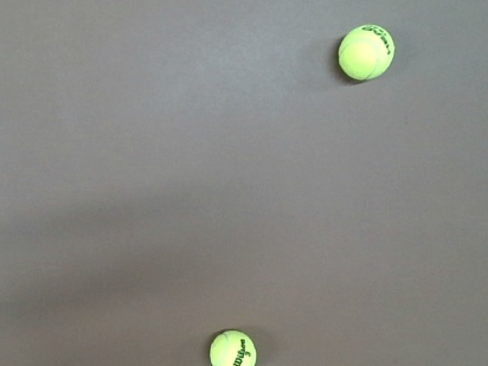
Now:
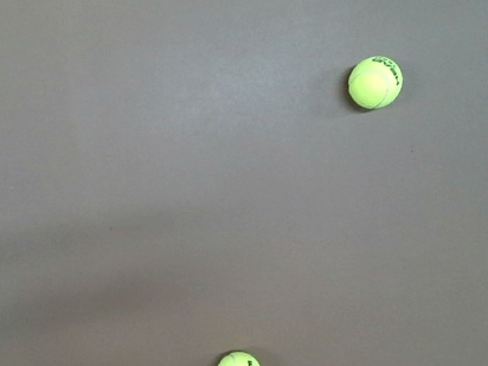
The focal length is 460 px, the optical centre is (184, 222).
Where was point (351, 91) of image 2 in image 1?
[341, 62]
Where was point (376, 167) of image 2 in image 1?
[368, 141]
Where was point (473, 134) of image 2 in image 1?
[469, 104]
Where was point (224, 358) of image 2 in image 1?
[217, 337]
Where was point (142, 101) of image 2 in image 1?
[127, 78]
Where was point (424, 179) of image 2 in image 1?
[419, 152]
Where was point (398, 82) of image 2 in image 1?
[389, 51]
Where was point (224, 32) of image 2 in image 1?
[208, 4]
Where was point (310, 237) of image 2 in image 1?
[302, 214]
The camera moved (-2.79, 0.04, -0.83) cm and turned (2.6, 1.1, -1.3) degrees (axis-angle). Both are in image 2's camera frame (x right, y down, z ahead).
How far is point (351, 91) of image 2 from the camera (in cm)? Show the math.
Match in image 1: (341, 62)
Lens distortion: small
With the camera's turn undone = (341, 62) rotated by (-2.6, -1.1, 1.3) degrees = (332, 89)
Shift in x = 332 - 351 = -19 px
Pixels from centre = 332 - 184 = 148 px
Depth = (focal length * move right - pixels from centre * move ahead) / shift = (460 * (-2.79) - 148 * (-0.83)) / (-19) = (-1283.4 - (-122.84)) / (-19) = -1160.56 / (-19) = 61.1 cm
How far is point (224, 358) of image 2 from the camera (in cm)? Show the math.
Match in image 1: (217, 337)
Lens distortion: small
With the camera's turn undone = (217, 337) rotated by (-2.6, -1.1, 1.3) degrees = (206, 360)
Shift in x = 206 - 224 = -18 px
Pixels from centre = 206 - 184 = 22 px
Depth = (focal length * move right - pixels from centre * move ahead) / shift = (460 * (-2.79) - 22 * (-0.83)) / (-18) = (-1283.4 - (-18.26)) / (-18) = -1265.14 / (-18) = 70.3 cm
